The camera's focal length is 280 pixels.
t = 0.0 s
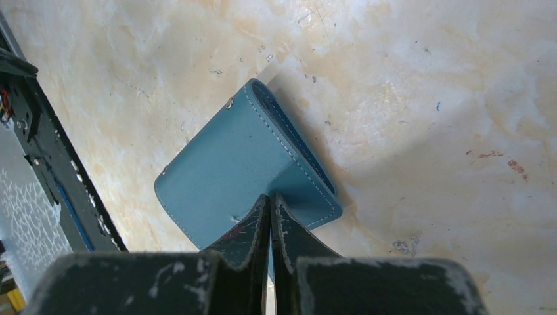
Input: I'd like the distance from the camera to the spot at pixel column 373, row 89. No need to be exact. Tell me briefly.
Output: Around 12 centimeters.
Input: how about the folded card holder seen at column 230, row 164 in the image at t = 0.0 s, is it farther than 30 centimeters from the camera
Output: No
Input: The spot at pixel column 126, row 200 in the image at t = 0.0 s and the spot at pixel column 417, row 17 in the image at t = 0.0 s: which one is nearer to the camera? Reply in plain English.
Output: Looks like the spot at pixel column 417, row 17 in the image at t = 0.0 s.
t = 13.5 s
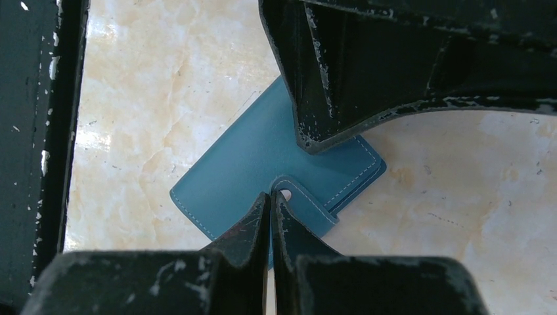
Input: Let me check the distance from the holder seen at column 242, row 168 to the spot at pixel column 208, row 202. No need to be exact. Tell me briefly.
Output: Roughly 3 centimeters.
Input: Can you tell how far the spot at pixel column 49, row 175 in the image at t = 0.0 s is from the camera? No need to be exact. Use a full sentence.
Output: The camera is 37 centimeters from the spot at pixel column 49, row 175 in the image at t = 0.0 s.
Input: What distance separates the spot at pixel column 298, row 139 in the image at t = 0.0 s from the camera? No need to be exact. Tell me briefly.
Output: I'd say 14 centimeters.
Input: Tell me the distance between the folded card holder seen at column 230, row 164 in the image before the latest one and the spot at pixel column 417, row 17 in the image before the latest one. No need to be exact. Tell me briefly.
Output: roughly 11 centimeters
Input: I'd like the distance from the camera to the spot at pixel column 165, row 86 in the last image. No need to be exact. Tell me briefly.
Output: The depth is 17 centimeters.
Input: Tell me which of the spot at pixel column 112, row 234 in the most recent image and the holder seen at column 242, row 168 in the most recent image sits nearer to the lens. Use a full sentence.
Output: The holder seen at column 242, row 168 in the most recent image is the nearer one.
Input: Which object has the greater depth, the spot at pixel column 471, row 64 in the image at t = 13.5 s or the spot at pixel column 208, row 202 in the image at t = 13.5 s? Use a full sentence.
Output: That's the spot at pixel column 208, row 202 in the image at t = 13.5 s.
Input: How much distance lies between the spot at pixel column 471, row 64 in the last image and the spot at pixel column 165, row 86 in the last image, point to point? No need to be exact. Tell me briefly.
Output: Around 16 centimeters, point to point.
